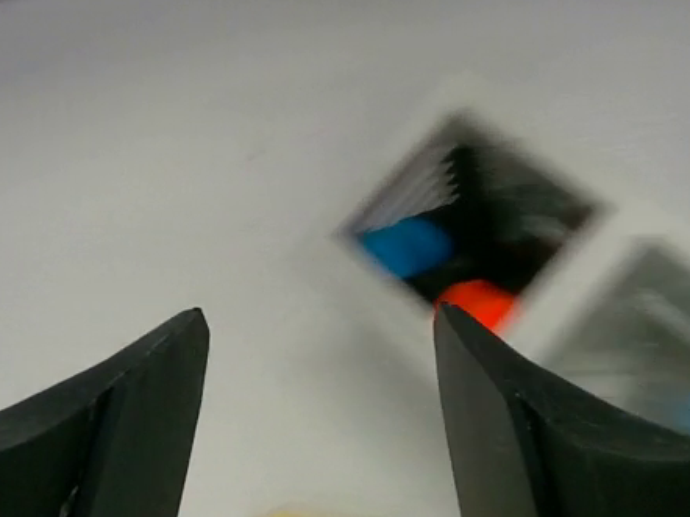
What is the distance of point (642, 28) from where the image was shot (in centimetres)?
37.1

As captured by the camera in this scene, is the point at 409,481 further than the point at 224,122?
No

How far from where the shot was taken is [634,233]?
0.710 feet

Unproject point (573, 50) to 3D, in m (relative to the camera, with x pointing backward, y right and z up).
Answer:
(-0.380, 0.143, 0.129)

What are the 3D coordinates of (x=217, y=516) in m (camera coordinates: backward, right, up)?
(-0.362, -0.074, -0.150)

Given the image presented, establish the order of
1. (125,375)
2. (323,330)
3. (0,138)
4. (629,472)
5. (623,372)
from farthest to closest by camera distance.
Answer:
(0,138) → (323,330) → (623,372) → (125,375) → (629,472)

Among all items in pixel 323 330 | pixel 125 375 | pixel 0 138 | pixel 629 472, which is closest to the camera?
pixel 629 472

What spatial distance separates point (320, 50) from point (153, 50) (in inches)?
5.50

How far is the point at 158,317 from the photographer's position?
40.9cm

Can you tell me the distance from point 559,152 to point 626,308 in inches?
4.54

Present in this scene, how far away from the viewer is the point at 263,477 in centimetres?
36.1

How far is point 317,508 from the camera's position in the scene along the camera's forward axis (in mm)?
346

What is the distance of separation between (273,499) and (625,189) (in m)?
0.253

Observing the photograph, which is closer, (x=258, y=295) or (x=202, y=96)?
(x=258, y=295)

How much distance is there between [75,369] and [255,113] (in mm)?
213

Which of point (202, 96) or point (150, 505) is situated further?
point (202, 96)

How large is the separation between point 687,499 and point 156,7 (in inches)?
20.63

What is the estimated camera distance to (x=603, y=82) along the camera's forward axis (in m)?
0.369

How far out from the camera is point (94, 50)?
1.618 feet

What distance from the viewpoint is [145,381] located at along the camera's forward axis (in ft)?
0.334

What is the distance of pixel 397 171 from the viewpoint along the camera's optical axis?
0.821 feet

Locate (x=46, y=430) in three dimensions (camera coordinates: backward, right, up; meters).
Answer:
(-0.076, -0.037, -0.021)

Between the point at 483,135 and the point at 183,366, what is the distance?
0.178 metres
